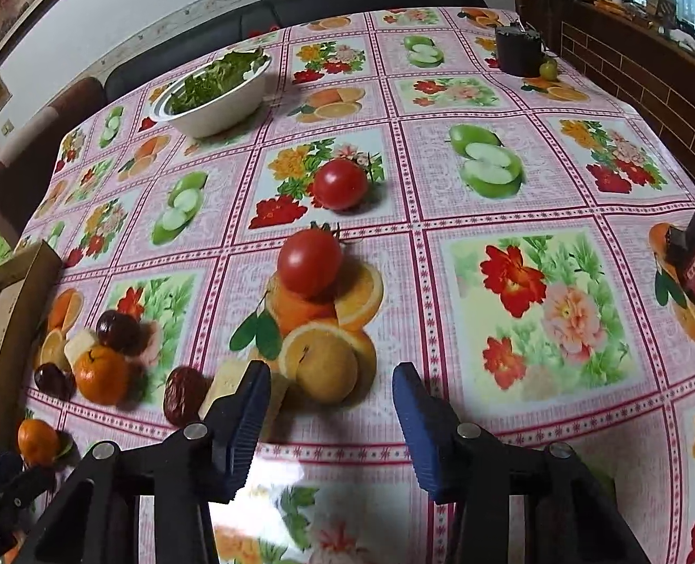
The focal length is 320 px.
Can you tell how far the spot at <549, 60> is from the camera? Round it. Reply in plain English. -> The spot at <549, 60> sits about 26 cm away.
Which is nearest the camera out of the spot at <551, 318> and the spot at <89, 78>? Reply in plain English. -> I'd say the spot at <551, 318>.
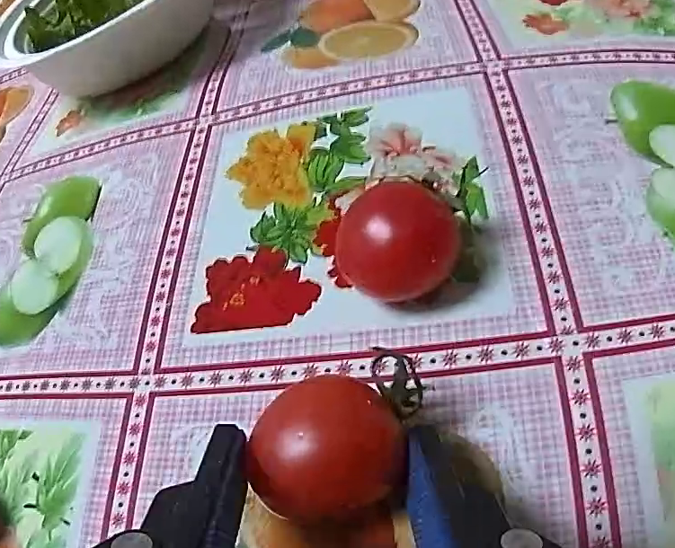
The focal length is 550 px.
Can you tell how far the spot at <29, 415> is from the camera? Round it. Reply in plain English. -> The spot at <29, 415> sits about 16 cm away.
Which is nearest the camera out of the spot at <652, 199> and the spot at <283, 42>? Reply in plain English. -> I'd say the spot at <652, 199>.
